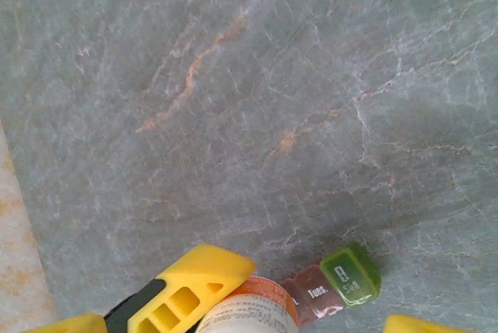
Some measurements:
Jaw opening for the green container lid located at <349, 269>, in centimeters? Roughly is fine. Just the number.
3
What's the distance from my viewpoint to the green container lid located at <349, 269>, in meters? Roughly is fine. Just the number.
0.25
